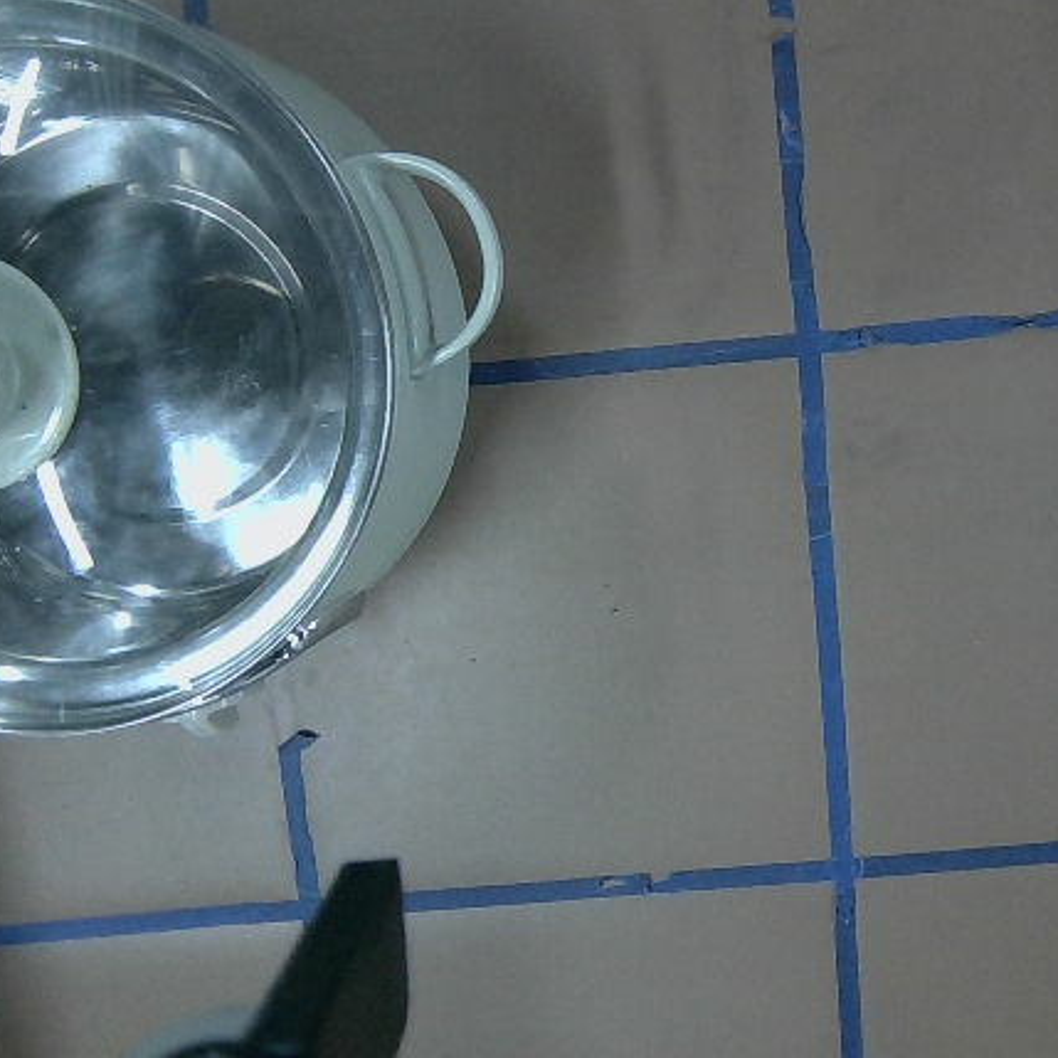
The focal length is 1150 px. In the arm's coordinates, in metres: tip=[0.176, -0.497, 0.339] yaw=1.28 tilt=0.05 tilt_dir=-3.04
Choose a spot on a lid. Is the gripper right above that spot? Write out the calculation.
Lid: at (57, 131)
Spot straight below the gripper: (704, 546)
Error right in the picture ≈ -0.240 m
Error up in the picture ≈ 0.170 m
Picture right, in the arm's axes = (cos(yaw), sin(yaw)) = (cos(1.28), sin(1.28)) = (0.287, 0.958)
Picture up, in the arm's axes = (-sin(yaw), cos(yaw)) = (-0.958, 0.287)
Move = error right × picture right + error up × picture up = -0.240 × (0.287, 0.958) + 0.170 × (-0.958, 0.287) = (-0.232, -0.181) m
New position = tip + move = (0.176, -0.497) + (-0.232, -0.181) = (-0.056, -0.678) m
Length of the move = √((-0.232)² + (-0.181)²) = 0.294 m
Lined up (within 0.02 m)? 0.294 ≥ 0.02, so no
